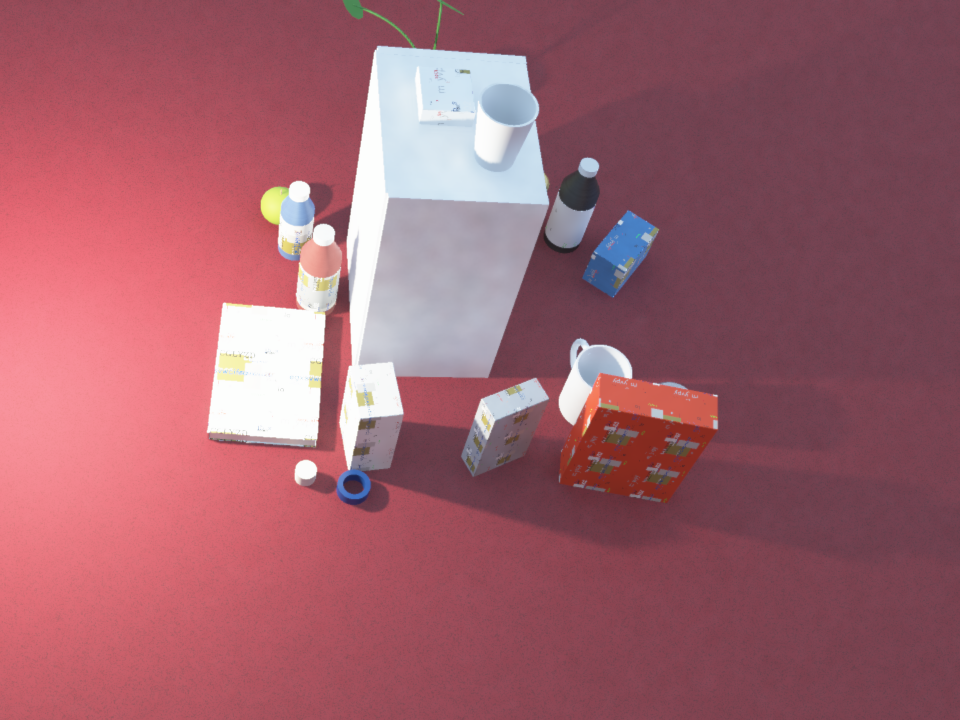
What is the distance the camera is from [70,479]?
1.68m

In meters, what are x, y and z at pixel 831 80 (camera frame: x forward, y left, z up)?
(2.438, -0.703, 0.559)

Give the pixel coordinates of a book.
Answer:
(267, 376)

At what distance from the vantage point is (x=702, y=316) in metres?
2.05

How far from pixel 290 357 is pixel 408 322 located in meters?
0.20

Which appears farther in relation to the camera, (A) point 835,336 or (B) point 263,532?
(A) point 835,336

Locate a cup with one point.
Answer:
(500, 137)

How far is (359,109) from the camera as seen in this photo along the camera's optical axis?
2.16 metres

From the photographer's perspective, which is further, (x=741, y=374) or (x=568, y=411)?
(x=741, y=374)

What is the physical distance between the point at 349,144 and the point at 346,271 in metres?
0.28

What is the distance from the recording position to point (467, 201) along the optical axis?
1.53 metres

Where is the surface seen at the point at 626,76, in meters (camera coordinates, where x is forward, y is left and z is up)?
(2.334, -0.281, 0.543)

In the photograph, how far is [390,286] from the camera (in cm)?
167.3

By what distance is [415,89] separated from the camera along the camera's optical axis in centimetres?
162.4

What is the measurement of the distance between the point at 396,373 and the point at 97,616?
559 millimetres

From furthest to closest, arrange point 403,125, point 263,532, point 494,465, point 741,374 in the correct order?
1. point 741,374
2. point 494,465
3. point 263,532
4. point 403,125

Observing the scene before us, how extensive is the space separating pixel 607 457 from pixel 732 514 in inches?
9.66

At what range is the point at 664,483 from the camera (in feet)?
5.86

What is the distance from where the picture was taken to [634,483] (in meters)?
1.80
